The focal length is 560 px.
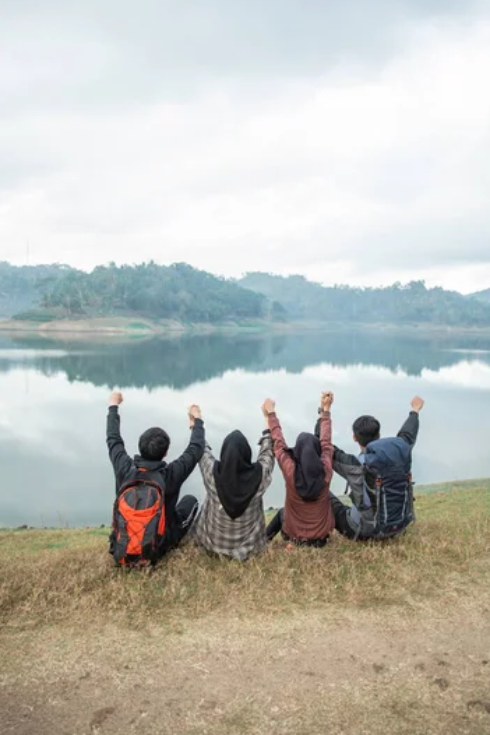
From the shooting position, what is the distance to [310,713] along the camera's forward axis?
9.51ft

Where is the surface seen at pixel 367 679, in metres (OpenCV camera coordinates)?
(0.69, 1.75, 3.17)

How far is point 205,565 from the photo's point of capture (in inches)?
180

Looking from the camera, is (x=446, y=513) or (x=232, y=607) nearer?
(x=232, y=607)

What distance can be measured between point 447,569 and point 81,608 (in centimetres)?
290

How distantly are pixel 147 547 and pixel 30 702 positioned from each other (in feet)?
4.42

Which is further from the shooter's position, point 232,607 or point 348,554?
point 348,554

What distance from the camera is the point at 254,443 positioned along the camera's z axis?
21.6 metres

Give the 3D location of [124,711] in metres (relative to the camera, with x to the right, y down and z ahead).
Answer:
(-0.61, 1.77, 2.92)

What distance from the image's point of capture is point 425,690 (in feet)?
10.0

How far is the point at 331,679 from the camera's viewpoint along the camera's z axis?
3175mm

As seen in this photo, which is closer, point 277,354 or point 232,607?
point 232,607

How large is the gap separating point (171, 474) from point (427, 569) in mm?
2244

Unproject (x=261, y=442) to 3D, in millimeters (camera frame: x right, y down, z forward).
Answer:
(142, 635, 4722)

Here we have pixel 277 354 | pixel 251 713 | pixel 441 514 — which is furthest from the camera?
pixel 277 354

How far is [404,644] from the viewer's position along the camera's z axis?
3.52 m

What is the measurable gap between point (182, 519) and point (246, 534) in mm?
656

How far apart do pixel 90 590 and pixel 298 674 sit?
1.74 meters

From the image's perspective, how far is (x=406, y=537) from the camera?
207 inches

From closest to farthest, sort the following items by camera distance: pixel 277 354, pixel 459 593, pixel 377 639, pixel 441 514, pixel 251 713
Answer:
pixel 251 713 < pixel 377 639 < pixel 459 593 < pixel 441 514 < pixel 277 354

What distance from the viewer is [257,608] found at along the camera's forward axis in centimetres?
396

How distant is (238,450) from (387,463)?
1.33 metres

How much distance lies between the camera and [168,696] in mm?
3045
